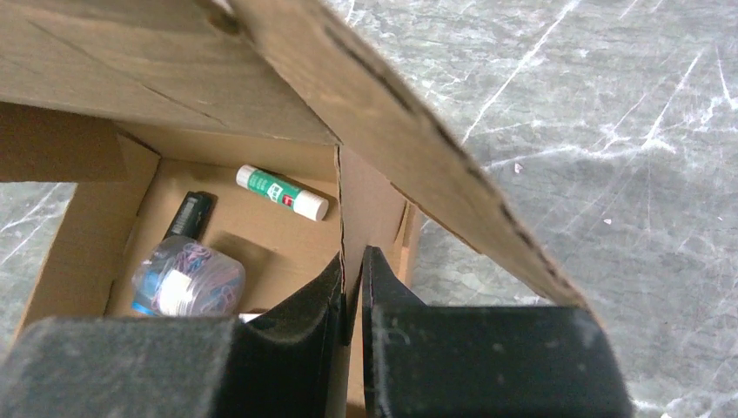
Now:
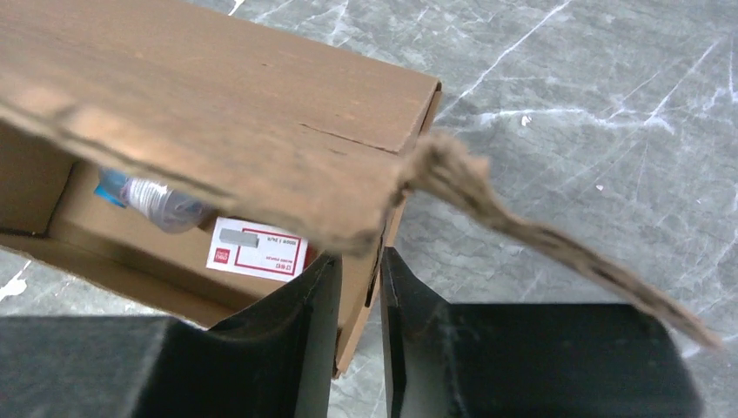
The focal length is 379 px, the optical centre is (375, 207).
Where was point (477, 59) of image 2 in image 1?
[460, 117]
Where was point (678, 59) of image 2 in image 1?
[663, 78]
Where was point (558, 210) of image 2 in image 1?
[568, 252]
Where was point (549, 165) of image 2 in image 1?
[551, 207]
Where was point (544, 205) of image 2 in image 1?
[553, 250]
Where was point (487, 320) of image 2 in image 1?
on the gripper
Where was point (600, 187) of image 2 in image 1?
[608, 221]
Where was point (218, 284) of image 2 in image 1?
hidden
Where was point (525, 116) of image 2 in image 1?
[517, 163]
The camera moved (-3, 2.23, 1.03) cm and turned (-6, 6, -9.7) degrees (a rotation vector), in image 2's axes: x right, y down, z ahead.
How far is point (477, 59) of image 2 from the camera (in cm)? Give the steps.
Same point in image 1: (460, 117)
Lens distortion: small
Without the rotation = (460, 117) rotated by (6, -6, 9.7) degrees = (438, 89)
Parallax in x = 438 − 477 = -39 px
Pixels from centre = 438 − 375 = 63 px
Depth = (focal length × move right − pixels from centre × move ahead) ÷ parallax = (379 × (-3) − 63 × 1.03) ÷ (-39) = (-1137 − 64.89) ÷ (-39) = -1201.89 ÷ (-39) = 30.8 cm
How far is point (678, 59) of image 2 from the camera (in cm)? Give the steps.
Same point in image 1: (663, 78)
Lens distortion: small
Without the rotation = (663, 78) rotated by (6, -6, 9.7) degrees = (633, 90)
Parallax in x = 633 − 678 = -45 px
Pixels from centre = 633 − 375 = 258 px
Depth = (focal length × move right − pixels from centre × move ahead) ÷ parallax = (379 × (-3) − 258 × 1.03) ÷ (-45) = (-1137 − 265.74) ÷ (-45) = -1402.74 ÷ (-45) = 31.2 cm
